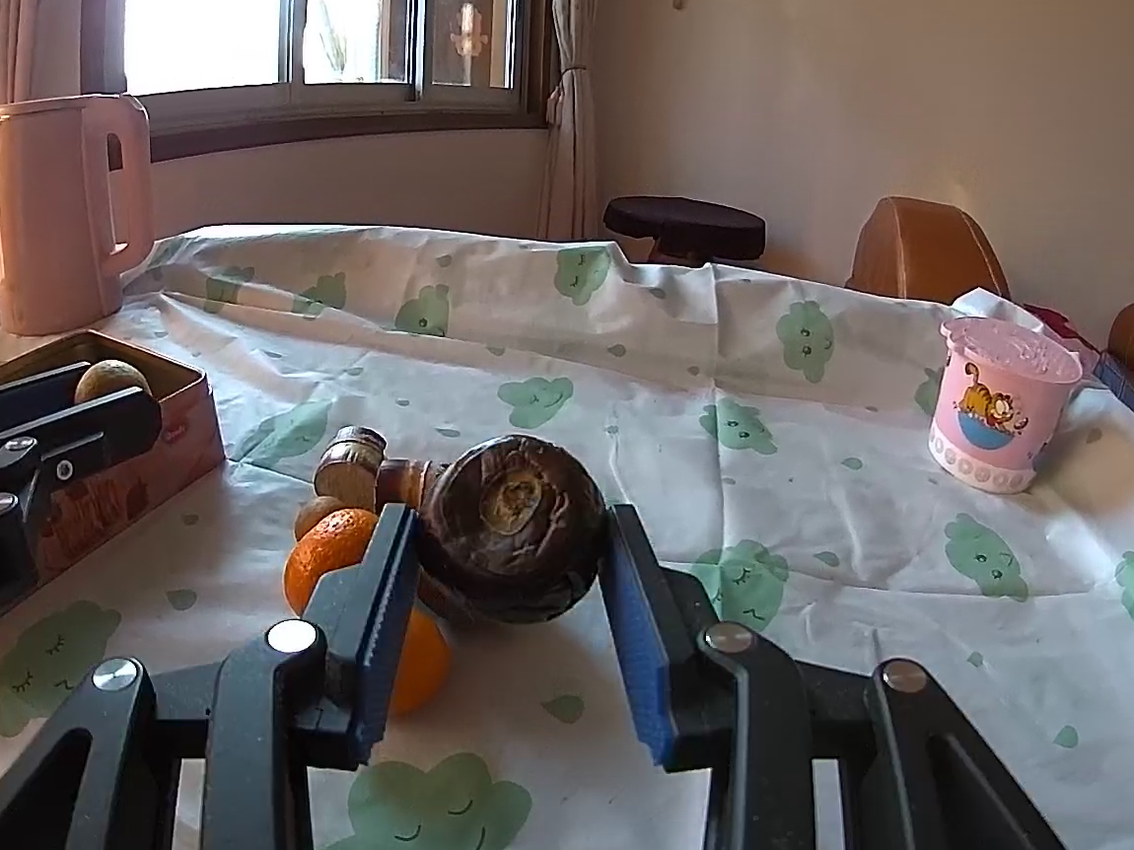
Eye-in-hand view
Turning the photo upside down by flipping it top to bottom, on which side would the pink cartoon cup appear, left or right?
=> right
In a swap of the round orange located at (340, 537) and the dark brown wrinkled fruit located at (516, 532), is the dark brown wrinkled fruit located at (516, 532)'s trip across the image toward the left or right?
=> left
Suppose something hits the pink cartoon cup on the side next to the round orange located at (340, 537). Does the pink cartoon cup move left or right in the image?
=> right
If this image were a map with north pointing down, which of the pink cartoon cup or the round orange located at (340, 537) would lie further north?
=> the round orange
